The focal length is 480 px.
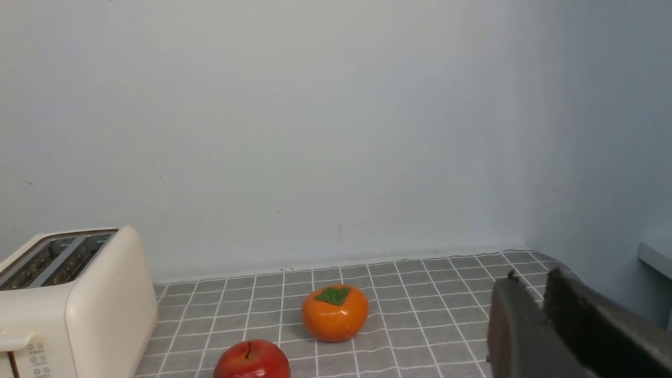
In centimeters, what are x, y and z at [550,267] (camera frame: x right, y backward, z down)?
(33.1, -77.3, 11.3)

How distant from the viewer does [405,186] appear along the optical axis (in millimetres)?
791

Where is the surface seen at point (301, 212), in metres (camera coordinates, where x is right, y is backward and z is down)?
(-0.074, -0.792, 0.024)

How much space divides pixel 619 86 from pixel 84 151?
839 millimetres

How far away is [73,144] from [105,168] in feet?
0.182

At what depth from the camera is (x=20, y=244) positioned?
77.3cm

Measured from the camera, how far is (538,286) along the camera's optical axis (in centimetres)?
71.0

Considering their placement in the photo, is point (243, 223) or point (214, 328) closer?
point (214, 328)

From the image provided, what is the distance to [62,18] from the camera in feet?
2.174

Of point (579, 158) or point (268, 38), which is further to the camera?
point (579, 158)

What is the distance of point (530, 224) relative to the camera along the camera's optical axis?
0.832 m

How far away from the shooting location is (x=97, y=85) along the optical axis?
697 mm

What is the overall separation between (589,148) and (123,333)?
0.738 m

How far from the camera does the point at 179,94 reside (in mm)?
710

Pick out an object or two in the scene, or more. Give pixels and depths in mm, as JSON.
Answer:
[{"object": "persimmon", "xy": [335, 312], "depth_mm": 592}, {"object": "apple", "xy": [252, 360], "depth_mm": 492}, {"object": "bread machine", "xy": [74, 299], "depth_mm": 435}]

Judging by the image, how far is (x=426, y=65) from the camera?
0.725 metres

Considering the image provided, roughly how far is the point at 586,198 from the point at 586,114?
146 millimetres

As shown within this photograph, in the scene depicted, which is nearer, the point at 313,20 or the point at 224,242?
the point at 313,20
